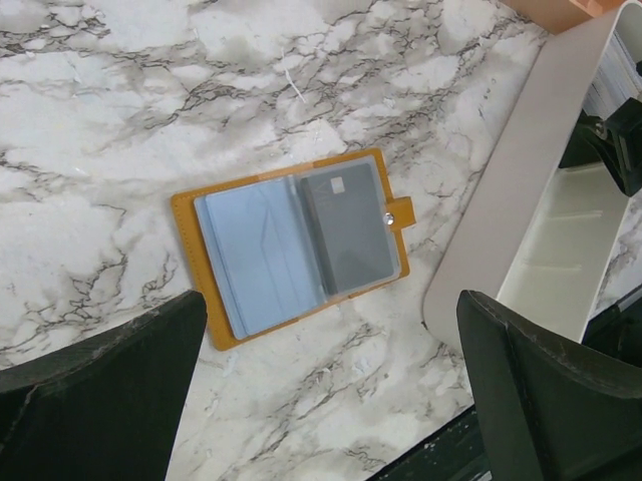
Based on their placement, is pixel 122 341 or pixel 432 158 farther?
pixel 432 158

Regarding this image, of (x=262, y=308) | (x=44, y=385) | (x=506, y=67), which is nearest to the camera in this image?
(x=44, y=385)

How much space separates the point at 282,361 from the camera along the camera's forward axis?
306mm

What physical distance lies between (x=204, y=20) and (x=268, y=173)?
103 mm

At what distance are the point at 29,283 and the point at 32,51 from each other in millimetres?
124

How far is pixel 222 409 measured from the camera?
289 mm

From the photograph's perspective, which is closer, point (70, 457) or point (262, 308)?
point (70, 457)

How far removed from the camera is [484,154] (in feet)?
1.259

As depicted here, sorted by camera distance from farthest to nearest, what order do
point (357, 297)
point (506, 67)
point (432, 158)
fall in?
point (506, 67)
point (432, 158)
point (357, 297)

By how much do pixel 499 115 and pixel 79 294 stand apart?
0.361m

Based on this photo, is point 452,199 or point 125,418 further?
point 452,199

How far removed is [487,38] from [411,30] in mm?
85

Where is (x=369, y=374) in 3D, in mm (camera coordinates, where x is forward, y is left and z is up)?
(336, -39, -105)

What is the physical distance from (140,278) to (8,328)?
0.224 feet

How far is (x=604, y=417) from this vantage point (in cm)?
6.2

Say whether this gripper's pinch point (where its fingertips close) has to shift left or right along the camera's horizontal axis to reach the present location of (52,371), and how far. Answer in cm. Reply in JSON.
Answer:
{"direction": "left", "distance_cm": 5.4}

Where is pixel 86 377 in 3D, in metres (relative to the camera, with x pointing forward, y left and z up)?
(0.084, 0.044, -0.026)

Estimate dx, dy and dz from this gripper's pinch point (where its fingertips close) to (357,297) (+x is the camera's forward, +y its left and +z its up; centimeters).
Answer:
(18.2, -2.4, -2.3)

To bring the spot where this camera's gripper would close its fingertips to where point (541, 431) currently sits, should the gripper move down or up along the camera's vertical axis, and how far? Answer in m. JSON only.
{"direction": "down", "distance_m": 0.018}

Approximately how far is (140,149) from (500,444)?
0.245 m

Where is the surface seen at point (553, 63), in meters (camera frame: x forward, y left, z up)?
(0.379, -0.212, 0.161)

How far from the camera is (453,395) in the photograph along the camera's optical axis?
37.3cm

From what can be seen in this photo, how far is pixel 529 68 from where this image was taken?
0.408 meters

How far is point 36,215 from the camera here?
0.246m

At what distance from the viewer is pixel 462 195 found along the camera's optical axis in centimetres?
37.4

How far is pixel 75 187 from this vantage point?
253mm

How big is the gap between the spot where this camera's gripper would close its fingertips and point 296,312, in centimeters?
15.3
